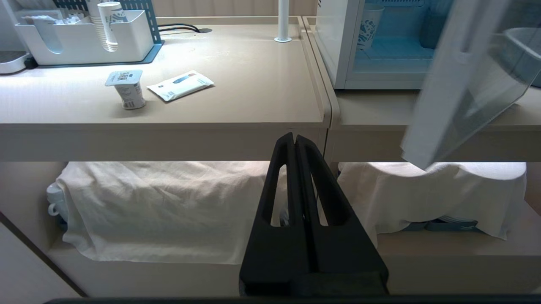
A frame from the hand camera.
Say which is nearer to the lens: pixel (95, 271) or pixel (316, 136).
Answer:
Pixel (316, 136)
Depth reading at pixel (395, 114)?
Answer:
532 millimetres
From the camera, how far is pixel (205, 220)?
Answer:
824 millimetres
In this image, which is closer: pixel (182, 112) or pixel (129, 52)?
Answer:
Pixel (182, 112)
